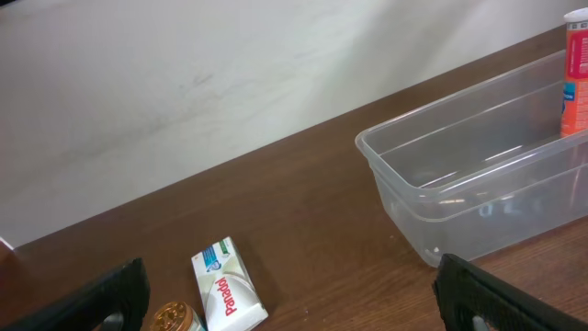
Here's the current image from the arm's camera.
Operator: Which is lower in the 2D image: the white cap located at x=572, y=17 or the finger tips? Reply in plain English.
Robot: In the 2D image, the finger tips appear lower than the white cap located at x=572, y=17.
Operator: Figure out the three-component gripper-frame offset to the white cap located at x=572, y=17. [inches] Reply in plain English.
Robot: The move that takes the tool tip to the white cap located at x=572, y=17, in its own frame, is 10.8 in right, 3.0 in up and 10.2 in forward.
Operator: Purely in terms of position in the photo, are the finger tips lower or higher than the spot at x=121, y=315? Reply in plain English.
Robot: In the photo, the finger tips appear higher than the spot at x=121, y=315.
